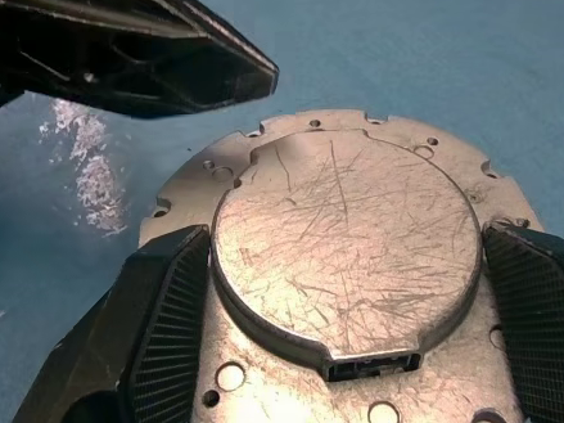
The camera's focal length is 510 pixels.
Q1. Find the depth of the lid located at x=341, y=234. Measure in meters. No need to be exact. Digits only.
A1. 0.10

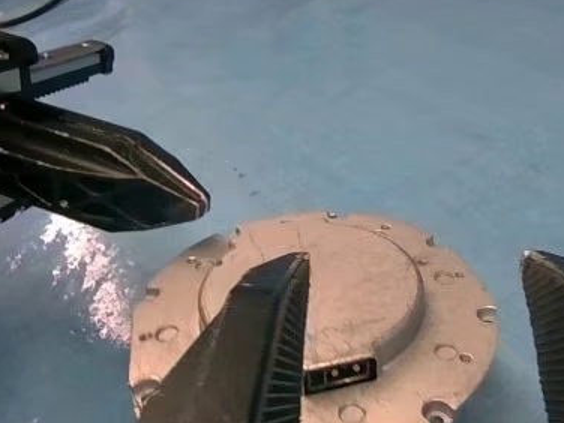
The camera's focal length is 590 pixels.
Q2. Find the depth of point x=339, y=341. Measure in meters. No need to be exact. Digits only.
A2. 0.14

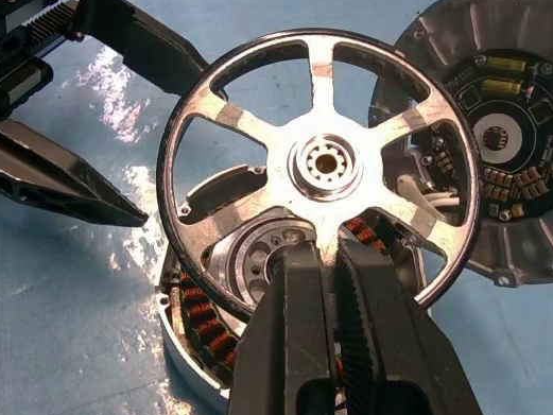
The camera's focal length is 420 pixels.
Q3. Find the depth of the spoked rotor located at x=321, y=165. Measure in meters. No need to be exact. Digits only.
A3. 0.10

